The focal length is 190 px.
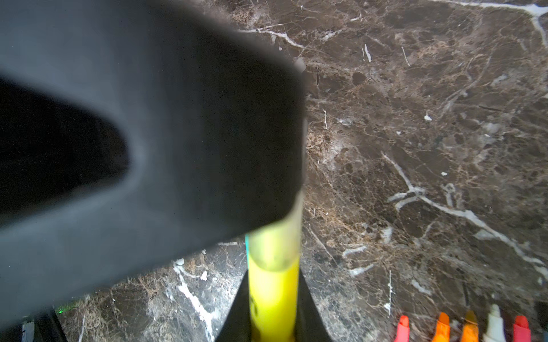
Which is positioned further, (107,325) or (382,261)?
(107,325)

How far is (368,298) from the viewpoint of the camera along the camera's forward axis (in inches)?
6.98

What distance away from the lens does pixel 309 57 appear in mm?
264

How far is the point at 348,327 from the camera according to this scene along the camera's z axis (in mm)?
176

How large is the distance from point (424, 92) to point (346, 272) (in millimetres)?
197

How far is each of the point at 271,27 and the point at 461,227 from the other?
33.1 cm

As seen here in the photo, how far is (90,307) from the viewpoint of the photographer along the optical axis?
0.869 ft

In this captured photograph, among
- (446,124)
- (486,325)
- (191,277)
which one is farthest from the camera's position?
(191,277)

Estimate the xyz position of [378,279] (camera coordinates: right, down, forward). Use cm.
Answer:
(9.8, 9.5, 17.9)

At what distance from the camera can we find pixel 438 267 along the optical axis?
16.9 cm

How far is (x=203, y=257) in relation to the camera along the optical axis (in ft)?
0.770

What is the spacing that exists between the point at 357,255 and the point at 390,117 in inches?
5.60

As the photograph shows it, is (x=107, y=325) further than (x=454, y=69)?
Yes

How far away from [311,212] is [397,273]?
9.2 cm

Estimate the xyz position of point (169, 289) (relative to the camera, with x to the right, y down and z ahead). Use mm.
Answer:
(-127, 138, 237)

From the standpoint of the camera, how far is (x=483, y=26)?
209 mm

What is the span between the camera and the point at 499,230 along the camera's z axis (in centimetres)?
16.3
